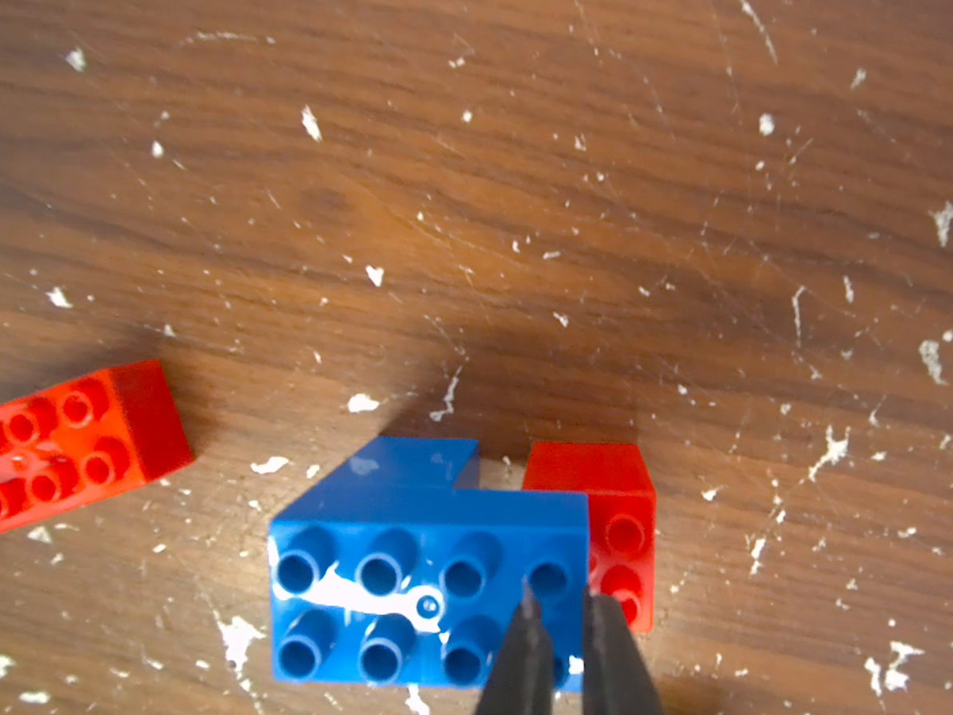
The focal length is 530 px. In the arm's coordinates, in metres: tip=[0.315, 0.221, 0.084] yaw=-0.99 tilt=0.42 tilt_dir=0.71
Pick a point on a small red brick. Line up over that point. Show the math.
Small red brick: pixel (620, 509)
Going straight down, the gripper lands at: (562, 502)
Offset right in the image ≈ 0.014 m
Offset up in the image ≈ 0.012 m
Image right, in the arm's axes = (cos(yaw), sin(yaw)) = (cos(-0.99), sin(-0.99)) = (0.549, -0.836)
Image up, in the arm's axes = (-sin(yaw), cos(yaw)) = (0.836, 0.549)
Move = offset right · image right + offset up · image up = 0.014 · (0.549, -0.836) + 0.012 · (0.836, 0.549) = (0.018, -0.005) m
Goal = tip + move = (0.315, 0.221) + (0.018, -0.005) = (0.333, 0.216) m
Length of the move = √(0.018² + (-0.005)²) = 0.019 m
Lined up before moving (within 0.02 m)? 0.019 < 0.02, so yes
